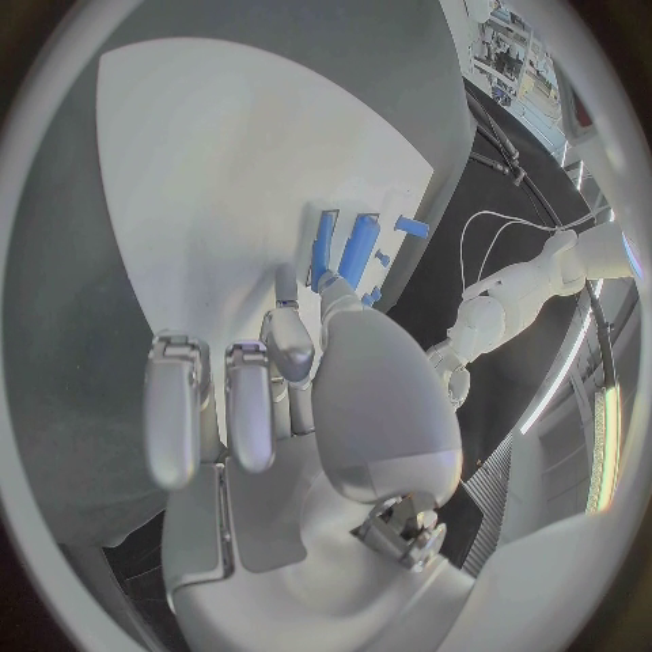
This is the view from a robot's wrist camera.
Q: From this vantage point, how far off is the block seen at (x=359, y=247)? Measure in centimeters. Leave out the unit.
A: 14.6
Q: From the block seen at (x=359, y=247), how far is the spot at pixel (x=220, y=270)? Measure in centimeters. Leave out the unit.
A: 10.7
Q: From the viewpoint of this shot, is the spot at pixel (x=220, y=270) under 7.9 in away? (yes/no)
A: yes
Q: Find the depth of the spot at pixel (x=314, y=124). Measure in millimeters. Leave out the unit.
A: 81
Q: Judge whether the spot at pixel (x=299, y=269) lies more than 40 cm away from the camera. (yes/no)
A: no
